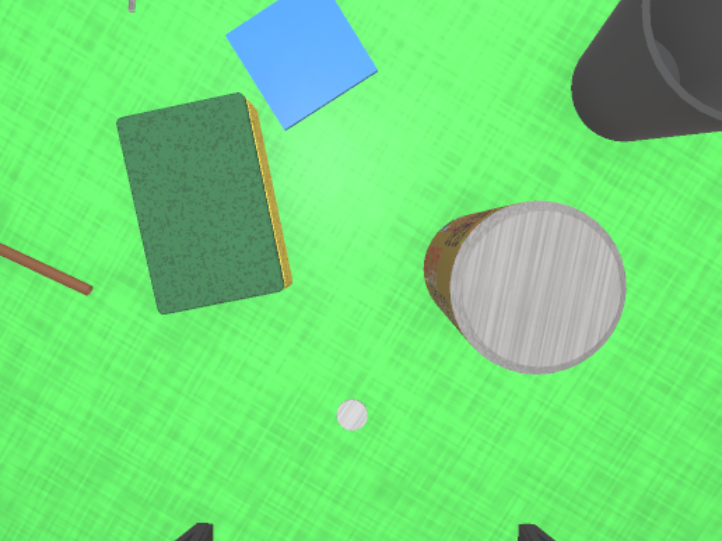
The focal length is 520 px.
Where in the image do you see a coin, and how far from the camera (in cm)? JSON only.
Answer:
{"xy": [351, 414], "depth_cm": 31.9}

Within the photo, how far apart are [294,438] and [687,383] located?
0.795 feet

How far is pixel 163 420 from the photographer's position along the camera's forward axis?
1.067 ft

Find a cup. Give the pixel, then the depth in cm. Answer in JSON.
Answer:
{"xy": [704, 38], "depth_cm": 27.2}

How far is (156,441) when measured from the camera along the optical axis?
1.070 feet

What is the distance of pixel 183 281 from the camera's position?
28.4cm

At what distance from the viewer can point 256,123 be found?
11.73 inches

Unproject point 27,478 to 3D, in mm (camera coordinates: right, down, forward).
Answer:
(-212, 132, 331)

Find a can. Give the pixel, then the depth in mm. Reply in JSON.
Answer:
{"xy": [528, 284], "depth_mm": 191}

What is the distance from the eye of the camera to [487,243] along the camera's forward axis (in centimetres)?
19.0

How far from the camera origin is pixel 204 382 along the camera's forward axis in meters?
0.323

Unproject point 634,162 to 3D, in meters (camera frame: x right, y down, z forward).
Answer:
(0.162, -0.064, 0.305)

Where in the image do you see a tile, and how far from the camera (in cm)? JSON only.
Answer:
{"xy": [301, 52], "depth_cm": 30.3}

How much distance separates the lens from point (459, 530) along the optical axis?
0.324 m

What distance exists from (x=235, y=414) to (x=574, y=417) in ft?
0.685

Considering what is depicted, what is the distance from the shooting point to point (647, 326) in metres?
0.312

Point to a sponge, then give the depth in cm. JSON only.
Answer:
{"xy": [204, 203], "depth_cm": 28.1}

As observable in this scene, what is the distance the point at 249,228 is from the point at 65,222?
12.7cm
